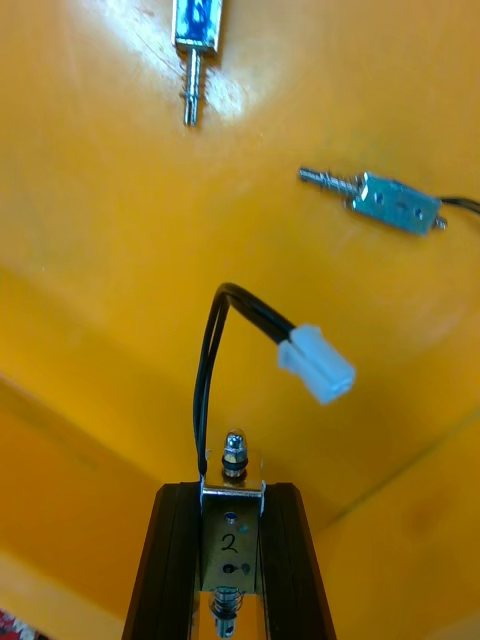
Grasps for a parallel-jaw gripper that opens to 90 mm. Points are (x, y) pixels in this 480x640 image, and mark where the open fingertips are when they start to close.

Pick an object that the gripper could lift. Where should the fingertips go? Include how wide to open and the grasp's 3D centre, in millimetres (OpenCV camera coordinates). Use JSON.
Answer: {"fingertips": [[350, 240], [392, 148]], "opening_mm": 37, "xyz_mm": [54, -44, 151]}

